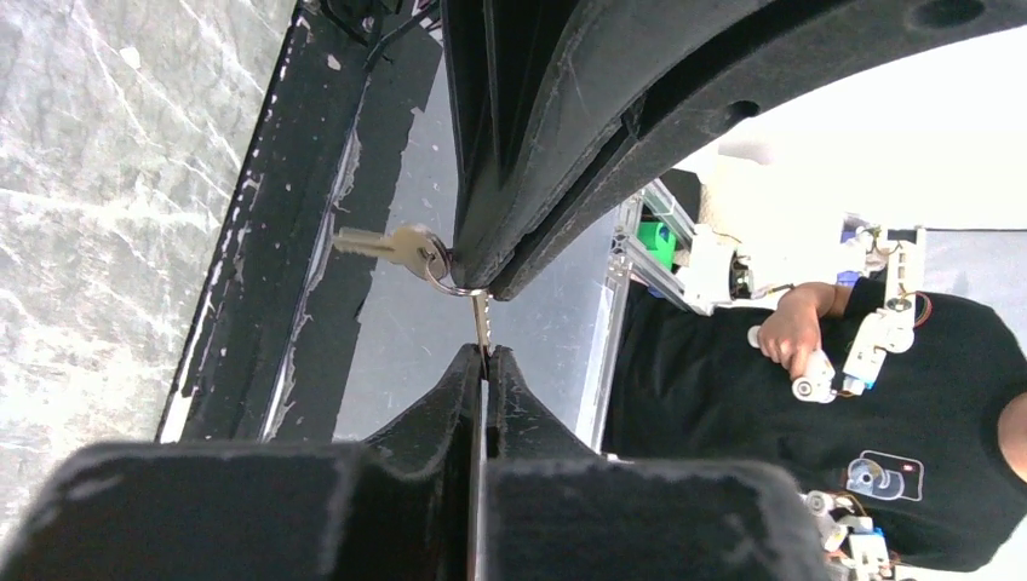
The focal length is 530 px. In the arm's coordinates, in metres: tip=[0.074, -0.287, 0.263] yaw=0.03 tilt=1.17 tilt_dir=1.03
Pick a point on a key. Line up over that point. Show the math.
Key: pixel (412, 248)
Spot straight below the gripper: (159, 318)
Gap right in the image ≈ -0.026 m (measured parallel to the ground, though from here the point appears right of the landing spot)
Gap up in the image ≈ 0.029 m
Image right, in the arm's axes = (cos(yaw), sin(yaw)) = (cos(0.03), sin(0.03)) = (1.000, 0.030)
Image up, in the arm's axes = (-sin(yaw), cos(yaw)) = (-0.030, 1.000)
Move = gap right × image right + gap up × image up = -0.026 × (1.000, 0.030) + 0.029 × (-0.030, 1.000) = (-0.027, 0.028) m
Target = tip + move = (0.074, -0.287) + (-0.027, 0.028) = (0.047, -0.259) m
Length of the move = √((-0.027)² + 0.028²) = 0.039 m
Lined up already (within 0.02 m)? 0.039 ≥ 0.02, so no
